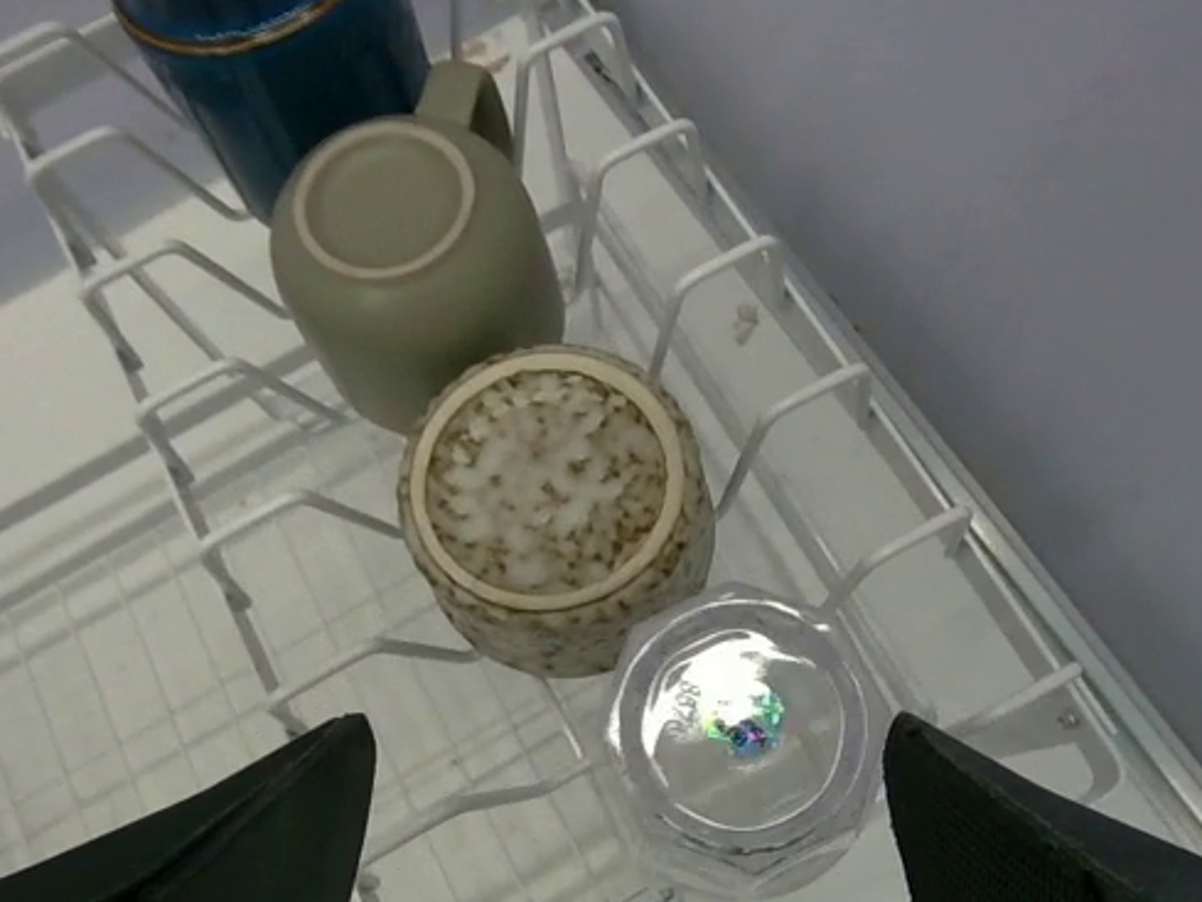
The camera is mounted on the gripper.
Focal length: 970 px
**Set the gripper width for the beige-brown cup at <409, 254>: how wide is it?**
Around 6.0cm across.

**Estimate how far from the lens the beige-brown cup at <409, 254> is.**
About 20.6cm from the camera.

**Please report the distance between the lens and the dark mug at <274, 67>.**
Roughly 21.5cm from the viewpoint.

